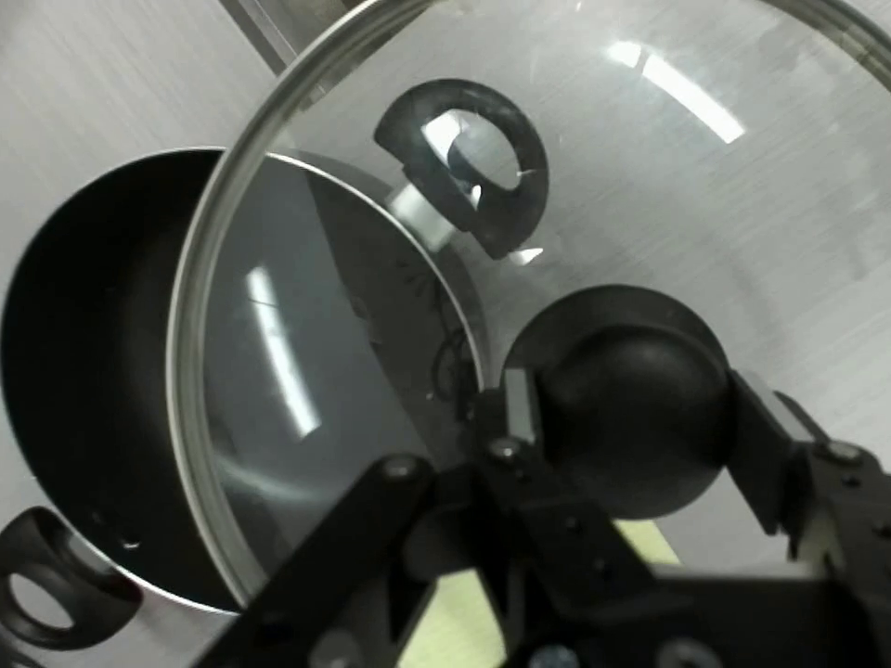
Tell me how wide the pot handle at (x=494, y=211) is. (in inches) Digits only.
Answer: 2.2
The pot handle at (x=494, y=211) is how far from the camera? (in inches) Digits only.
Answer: 8.5
